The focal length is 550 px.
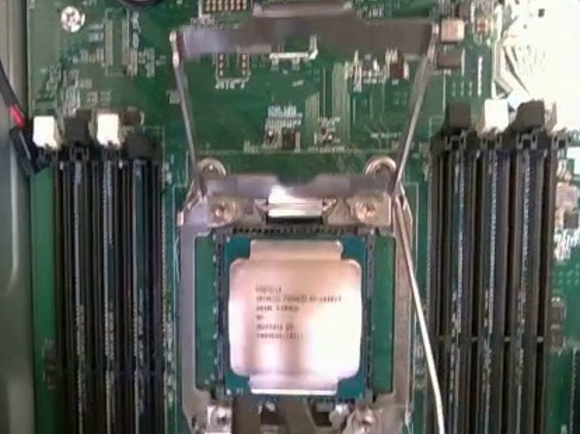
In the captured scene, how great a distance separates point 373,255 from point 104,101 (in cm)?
10.3

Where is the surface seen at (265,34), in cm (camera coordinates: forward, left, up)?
(13.0, 0.6, 4.2)

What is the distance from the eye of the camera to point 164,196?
0.184 meters

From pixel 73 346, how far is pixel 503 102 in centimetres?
15.6

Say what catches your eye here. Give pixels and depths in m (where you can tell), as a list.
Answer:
- cpu (296,315): 0.176 m
- raised load plate (304,38)
- socket (198,339): 0.180 m

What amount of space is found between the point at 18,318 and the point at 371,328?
11.8 cm

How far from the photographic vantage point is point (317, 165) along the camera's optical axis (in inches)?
7.29

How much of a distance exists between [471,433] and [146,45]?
167mm

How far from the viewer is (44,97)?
0.184 metres

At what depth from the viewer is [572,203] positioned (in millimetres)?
185

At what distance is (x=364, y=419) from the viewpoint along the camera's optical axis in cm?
17.8

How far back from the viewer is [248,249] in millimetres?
178

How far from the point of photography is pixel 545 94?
0.187 meters

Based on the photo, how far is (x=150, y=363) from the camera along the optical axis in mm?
182

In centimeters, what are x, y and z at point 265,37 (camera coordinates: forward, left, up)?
(13.1, 0.6, 4.1)
